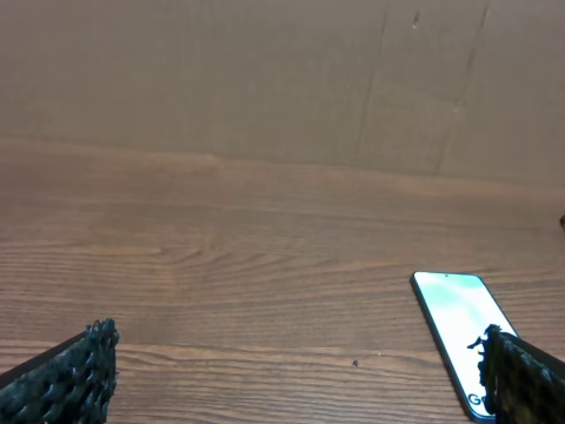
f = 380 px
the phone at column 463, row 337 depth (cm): 31.7
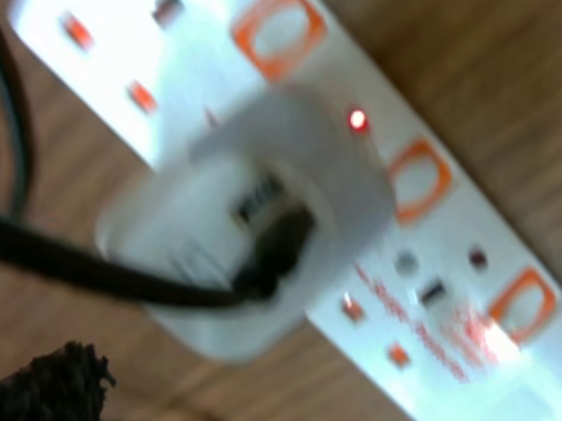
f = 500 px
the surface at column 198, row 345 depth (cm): 12.8
